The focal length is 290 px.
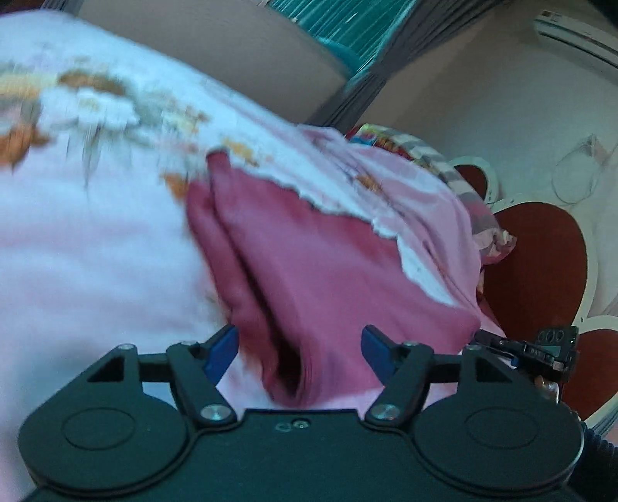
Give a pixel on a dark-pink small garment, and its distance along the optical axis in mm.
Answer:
(317, 263), 273 mm

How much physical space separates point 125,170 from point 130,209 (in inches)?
1.98

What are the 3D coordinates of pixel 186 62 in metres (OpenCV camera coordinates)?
(-0.603, -1.054, 1.152)

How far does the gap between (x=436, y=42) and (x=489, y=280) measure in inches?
63.16

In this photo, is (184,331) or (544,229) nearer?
(184,331)

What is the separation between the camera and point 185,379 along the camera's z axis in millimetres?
73

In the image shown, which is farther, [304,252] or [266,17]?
[266,17]

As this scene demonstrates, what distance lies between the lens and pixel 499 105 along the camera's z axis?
1.183 m

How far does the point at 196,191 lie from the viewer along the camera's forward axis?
0.230 meters

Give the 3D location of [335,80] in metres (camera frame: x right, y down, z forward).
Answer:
(0.212, -1.119, 1.499)

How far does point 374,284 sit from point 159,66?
690 mm

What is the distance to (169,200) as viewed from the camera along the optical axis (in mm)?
211

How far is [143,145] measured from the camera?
0.783 ft

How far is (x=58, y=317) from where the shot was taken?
0.094 metres

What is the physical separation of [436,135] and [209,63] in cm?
139.0

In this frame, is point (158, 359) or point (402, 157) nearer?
point (158, 359)

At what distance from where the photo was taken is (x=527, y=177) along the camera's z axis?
100.4 centimetres

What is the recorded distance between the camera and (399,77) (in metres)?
1.542
